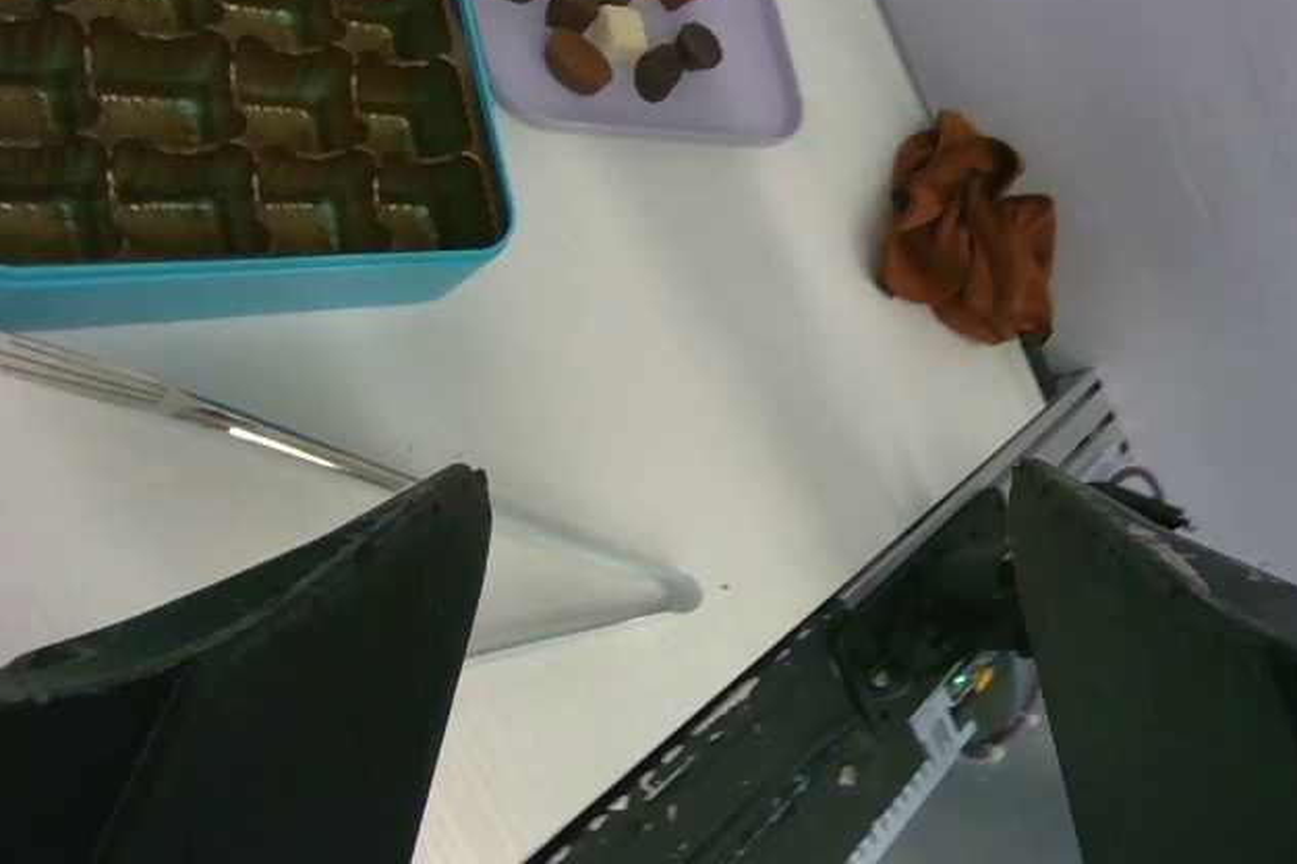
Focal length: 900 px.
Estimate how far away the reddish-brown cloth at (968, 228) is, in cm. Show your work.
True size ≈ 14.8 cm
Opposite edges: (964, 333), (973, 128)
Size in pixels = √((973 − 964)² + (333 − 128)²) = 205 px
Depth = focal length × true size ÷ size in pixels = 900 × 14.8 ÷ 205 = 65.0 cm
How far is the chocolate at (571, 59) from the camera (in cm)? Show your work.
True size ≈ 3.5 cm
Opposite edges: (548, 44), (608, 84)
Size in pixels = √((608 − 548)² + (84 − 44)²) = 72 px
Depth = focal length × true size ÷ size in pixels = 900 × 3.5 ÷ 72 = 43.8 cm
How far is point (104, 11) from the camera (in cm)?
29.3
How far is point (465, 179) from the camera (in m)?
0.36
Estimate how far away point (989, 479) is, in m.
0.63
